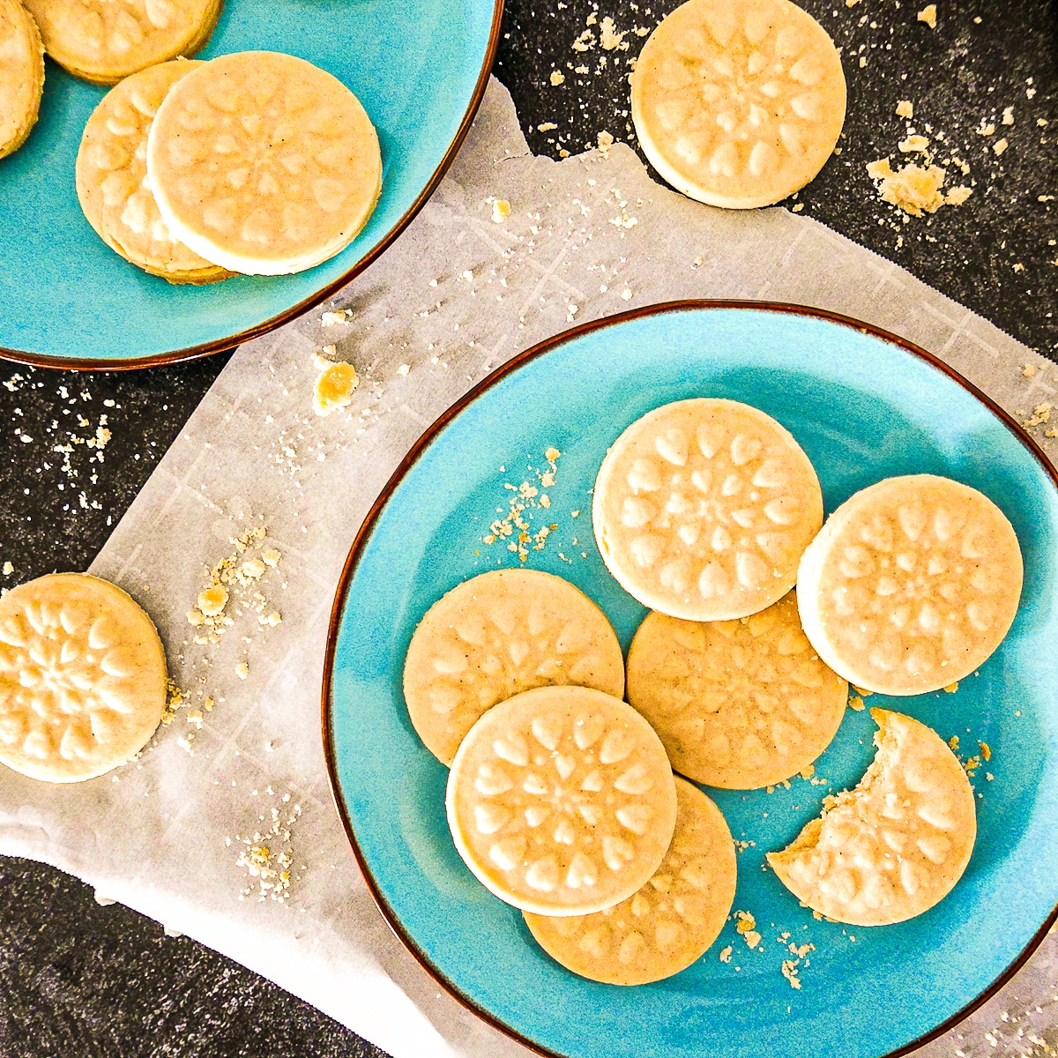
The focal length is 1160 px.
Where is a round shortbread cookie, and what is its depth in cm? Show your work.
Pixel: (264, 162)
Edges: (153, 123), (374, 204)
Apparent size = √((374 − 153)² + (204 − 123)²) = 235 px
True size ≈ 6.0 cm
Distance = focal length × true size ÷ apparent size = 1160 × 6.0 ÷ 235 = 29.6 cm
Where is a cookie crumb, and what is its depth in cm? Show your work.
Pixel: (909, 186)
Edges: (867, 170), (943, 199)
Apparent size = √((943 − 867)² + (199 − 170)²) = 81 px
True size ≈ 2.3 cm
Distance = focal length × true size ÷ apparent size = 1160 × 2.3 ÷ 81 = 32.9 cm
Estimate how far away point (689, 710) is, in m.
0.303
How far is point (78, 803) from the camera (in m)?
0.328
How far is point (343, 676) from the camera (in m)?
0.303
